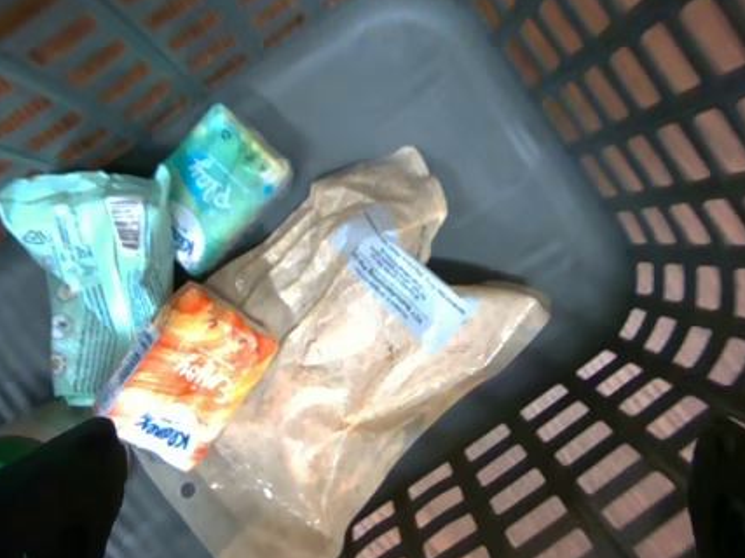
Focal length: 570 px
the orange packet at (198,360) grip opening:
7.6cm
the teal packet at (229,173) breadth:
6.2cm
